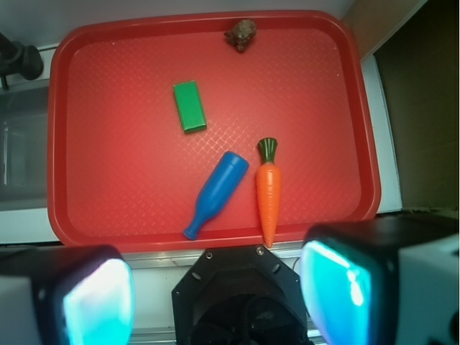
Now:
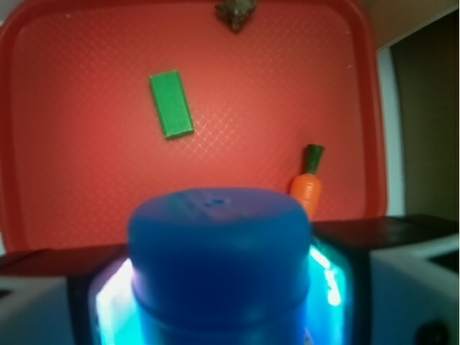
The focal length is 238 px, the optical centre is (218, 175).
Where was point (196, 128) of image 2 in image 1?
[209, 125]
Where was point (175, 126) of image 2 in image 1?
[191, 121]
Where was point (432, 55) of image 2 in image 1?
[407, 58]
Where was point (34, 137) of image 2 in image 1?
[83, 132]
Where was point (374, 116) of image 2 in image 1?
[361, 114]
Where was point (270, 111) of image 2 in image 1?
[270, 111]
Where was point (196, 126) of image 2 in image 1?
[209, 123]
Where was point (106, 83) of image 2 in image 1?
[140, 91]
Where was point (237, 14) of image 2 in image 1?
[240, 37]
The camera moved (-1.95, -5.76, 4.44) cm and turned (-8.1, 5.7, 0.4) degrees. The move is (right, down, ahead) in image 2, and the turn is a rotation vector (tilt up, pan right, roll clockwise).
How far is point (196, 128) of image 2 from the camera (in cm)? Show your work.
Same point in image 1: (209, 125)
Lens distortion: small
Without the rotation = (209, 125) rotated by (8.1, -5.7, -0.4) degrees = (184, 88)
Parallax in y = 88 - 128 = -40 px
Pixels from centre = 88 - 175 = -87 px
Depth = (focal length · move down - pixels from centre · move ahead) / parallax = (238 · (-5.76) - (-87) · 4.44) / (-40) = (-1370.88 - (-386.28)) / (-40) = -984.6 / (-40) = 24.6 cm
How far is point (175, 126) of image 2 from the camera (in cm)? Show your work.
Same point in image 1: (191, 121)
Lens distortion: small
Without the rotation = (191, 121) rotated by (8.1, -5.7, -0.4) degrees = (164, 83)
Parallax in y = 83 - 126 = -43 px
Pixels from centre = 83 - 175 = -92 px
Depth = (focal length · move down - pixels from centre · move ahead) / parallax = (238 · (-5.76) - (-92) · 4.44) / (-43) = (-1370.88 - (-408.48)) / (-43) = -962.4 / (-43) = 22.4 cm
